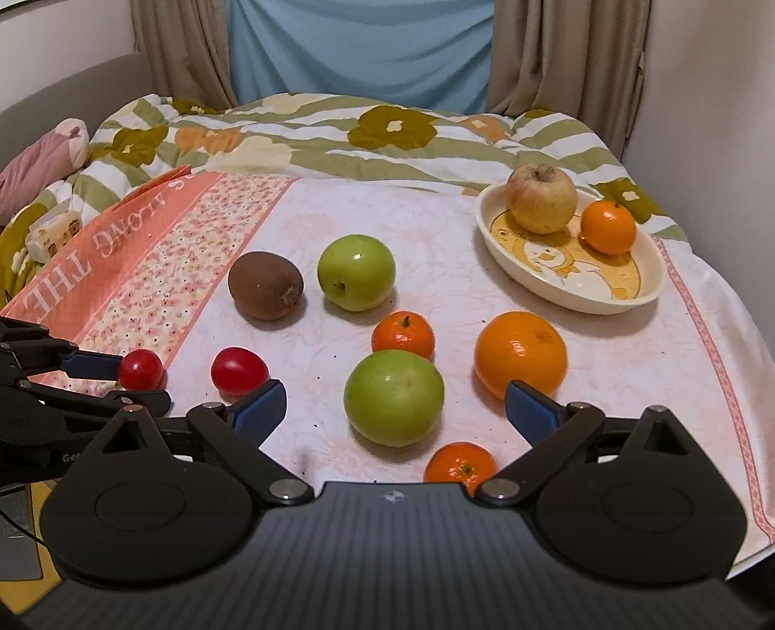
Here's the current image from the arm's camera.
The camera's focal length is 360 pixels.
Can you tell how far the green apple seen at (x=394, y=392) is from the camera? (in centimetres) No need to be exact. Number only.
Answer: 17
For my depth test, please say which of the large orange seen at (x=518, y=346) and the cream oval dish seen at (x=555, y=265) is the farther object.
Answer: cream oval dish
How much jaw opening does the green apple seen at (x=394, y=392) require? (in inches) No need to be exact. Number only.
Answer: 2
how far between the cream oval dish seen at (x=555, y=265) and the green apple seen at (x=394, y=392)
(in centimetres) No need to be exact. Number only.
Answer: 22
